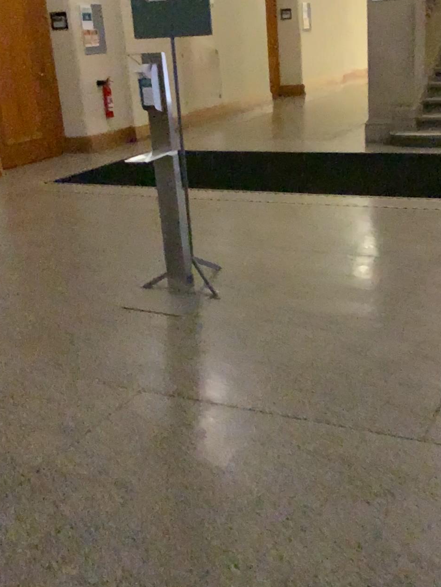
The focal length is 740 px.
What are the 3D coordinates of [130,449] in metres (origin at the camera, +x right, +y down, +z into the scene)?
(-0.32, 0.56, 2.75)

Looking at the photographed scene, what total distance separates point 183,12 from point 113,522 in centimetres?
263

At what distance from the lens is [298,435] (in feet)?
8.96

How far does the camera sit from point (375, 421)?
2770 mm

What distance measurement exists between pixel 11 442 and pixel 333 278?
208 centimetres

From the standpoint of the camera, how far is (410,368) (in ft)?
10.3

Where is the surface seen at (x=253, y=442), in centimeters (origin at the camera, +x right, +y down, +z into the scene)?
(12, 54, 272)

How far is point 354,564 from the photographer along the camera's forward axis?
2.08m

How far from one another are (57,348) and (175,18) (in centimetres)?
180

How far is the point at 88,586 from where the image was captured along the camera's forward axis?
211cm

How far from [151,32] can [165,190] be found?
847mm

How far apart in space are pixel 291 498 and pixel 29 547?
0.80 m

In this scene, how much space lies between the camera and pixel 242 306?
13.0ft

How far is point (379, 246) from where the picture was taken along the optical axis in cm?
473

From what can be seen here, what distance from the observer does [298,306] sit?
12.8ft

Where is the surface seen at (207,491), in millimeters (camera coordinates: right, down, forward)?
(-40, 640, 2462)

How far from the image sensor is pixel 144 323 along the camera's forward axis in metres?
3.86
